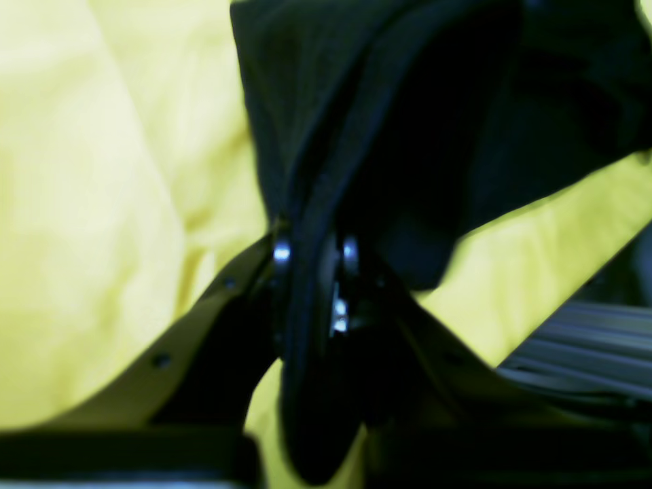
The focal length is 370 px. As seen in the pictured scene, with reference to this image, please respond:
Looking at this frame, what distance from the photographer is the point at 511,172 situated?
0.308 meters

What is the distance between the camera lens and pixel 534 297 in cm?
32.2

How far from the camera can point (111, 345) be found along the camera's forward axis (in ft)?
0.532

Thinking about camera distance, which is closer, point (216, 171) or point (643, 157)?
point (216, 171)

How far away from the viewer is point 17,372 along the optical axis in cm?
14.6

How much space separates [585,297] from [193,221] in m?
0.391

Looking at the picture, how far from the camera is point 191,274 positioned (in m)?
0.181

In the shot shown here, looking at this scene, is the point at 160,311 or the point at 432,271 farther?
the point at 432,271

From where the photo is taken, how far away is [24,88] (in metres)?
0.148

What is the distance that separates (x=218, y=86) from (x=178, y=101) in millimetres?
22

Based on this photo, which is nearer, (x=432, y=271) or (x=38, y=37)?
(x=38, y=37)

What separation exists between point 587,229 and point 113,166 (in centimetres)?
40.9

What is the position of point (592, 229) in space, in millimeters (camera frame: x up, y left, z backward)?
(14, -263, -376)

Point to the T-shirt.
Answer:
(410, 101)

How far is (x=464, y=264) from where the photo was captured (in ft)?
0.918

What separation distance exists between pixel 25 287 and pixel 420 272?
0.680 ft

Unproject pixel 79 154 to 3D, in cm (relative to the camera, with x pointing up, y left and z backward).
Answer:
(4.0, 10.9, -15.7)

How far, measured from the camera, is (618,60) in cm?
38.7
